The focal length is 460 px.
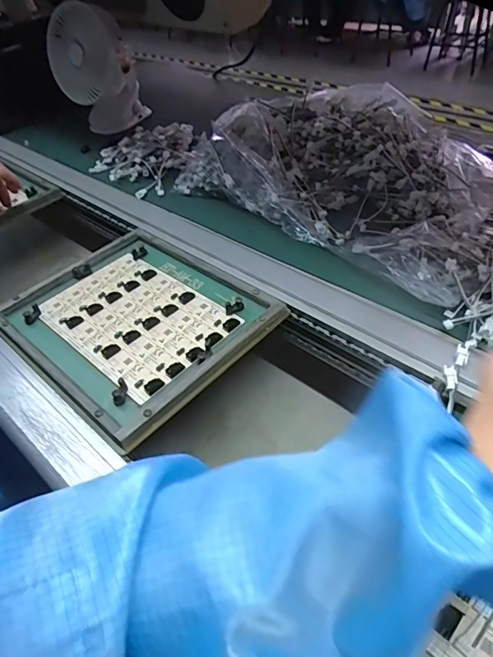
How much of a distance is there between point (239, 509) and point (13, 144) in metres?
0.86

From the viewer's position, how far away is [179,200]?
0.65 metres

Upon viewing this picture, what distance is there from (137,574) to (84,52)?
0.76 m

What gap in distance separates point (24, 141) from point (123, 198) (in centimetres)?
32.8

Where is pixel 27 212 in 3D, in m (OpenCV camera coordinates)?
(-0.329, -0.175, 0.686)

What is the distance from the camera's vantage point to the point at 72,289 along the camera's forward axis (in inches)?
20.28

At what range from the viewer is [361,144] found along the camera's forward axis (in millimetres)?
567

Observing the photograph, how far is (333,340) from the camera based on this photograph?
0.44 metres

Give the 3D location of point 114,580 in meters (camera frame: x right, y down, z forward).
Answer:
(-0.057, 0.109, 0.201)

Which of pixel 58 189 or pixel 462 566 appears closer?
pixel 462 566

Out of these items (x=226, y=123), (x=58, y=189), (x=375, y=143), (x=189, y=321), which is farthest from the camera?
(x=58, y=189)

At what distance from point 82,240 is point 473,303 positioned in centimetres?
64.3

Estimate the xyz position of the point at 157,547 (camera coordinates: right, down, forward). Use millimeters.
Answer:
(-42, 102, 217)

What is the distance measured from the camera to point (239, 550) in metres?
0.21

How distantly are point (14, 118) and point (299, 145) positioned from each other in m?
0.56

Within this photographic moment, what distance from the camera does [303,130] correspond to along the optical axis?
0.61m

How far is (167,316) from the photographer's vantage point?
1.533 ft

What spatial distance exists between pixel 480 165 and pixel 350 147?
0.15 metres

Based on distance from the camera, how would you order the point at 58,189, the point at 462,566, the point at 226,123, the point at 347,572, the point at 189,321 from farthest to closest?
the point at 58,189
the point at 226,123
the point at 189,321
the point at 347,572
the point at 462,566

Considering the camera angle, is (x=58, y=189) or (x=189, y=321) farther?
(x=58, y=189)

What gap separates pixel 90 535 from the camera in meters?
0.22

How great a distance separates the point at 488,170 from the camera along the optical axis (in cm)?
53.0
